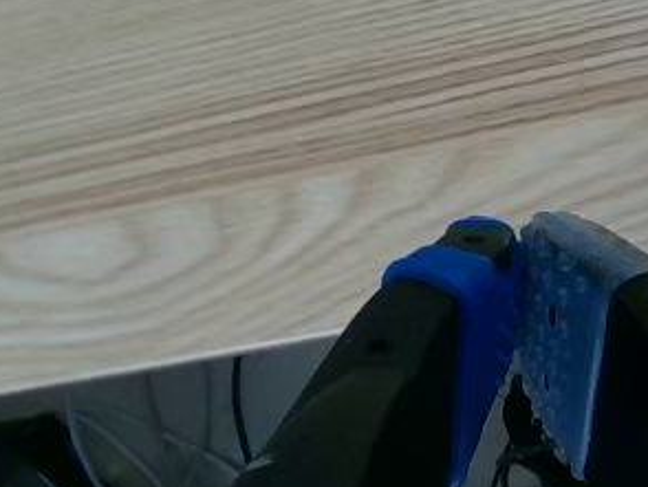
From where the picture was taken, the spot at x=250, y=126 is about 19.8 cm away.
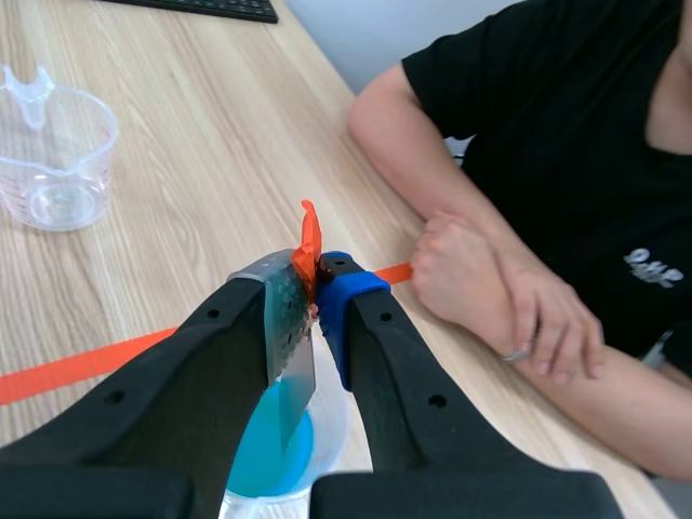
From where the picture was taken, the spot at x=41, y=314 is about 30.4 cm away.
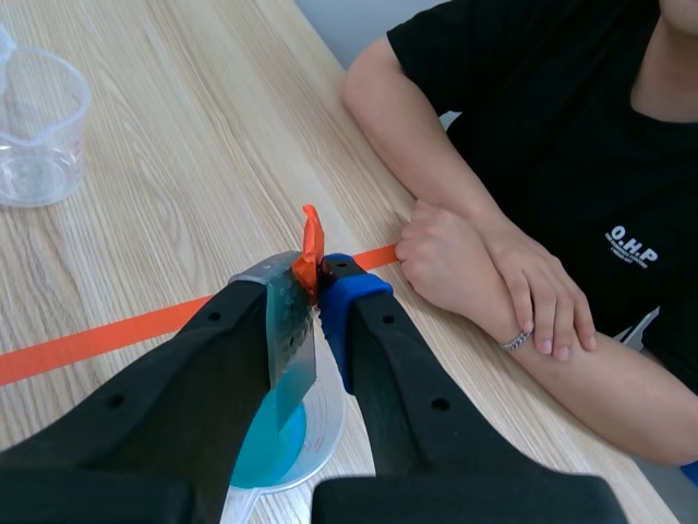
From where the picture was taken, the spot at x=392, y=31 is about 51.2 cm away.
